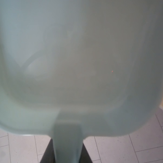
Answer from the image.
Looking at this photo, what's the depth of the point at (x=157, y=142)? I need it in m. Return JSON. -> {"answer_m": 0.382}
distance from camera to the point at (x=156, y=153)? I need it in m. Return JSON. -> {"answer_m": 0.373}
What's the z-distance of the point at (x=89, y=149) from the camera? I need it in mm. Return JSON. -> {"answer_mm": 354}
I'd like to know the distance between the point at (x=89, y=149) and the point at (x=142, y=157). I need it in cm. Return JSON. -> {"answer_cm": 18.9}
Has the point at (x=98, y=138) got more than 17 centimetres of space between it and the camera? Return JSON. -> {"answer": true}
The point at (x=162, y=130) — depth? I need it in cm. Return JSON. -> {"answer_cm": 39.4}
